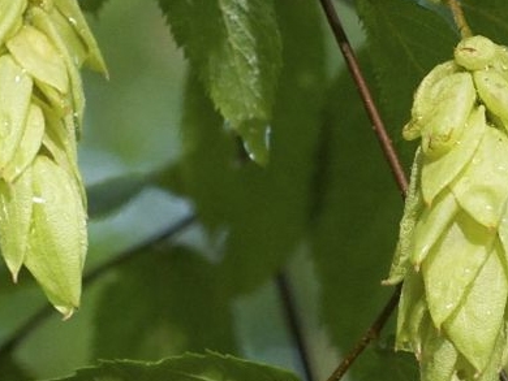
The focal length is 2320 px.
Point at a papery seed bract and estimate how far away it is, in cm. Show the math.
Location: (57, 234)
Edge pixels: (51, 159), (65, 316)
Span in the image = √((65 - 51)² + (316 - 159)²) = 158 px
Real span ≈ 1.6 cm
Depth = focal length × real span / span in the image = 2320 × 1.6 / 158 = 23.5 cm
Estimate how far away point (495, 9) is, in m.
0.254
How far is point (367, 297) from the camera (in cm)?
34.7
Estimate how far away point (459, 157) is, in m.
0.225
